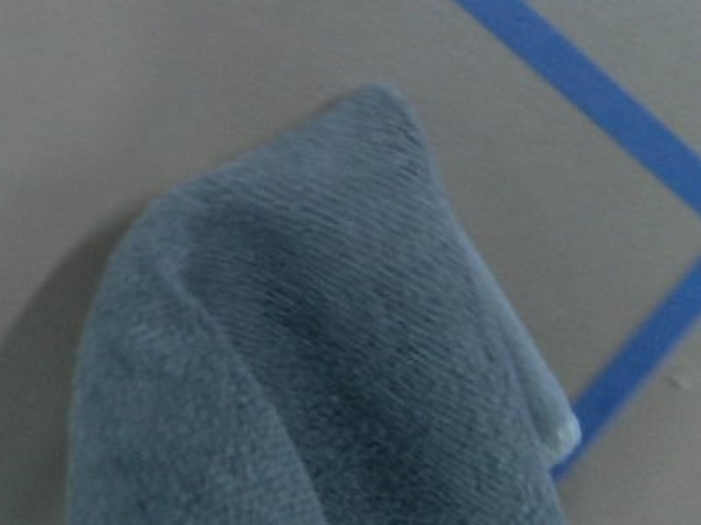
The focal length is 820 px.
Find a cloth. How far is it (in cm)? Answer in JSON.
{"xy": [320, 415], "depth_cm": 17.5}
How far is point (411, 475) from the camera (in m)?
0.171
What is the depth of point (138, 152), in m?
0.185
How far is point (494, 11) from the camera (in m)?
0.186
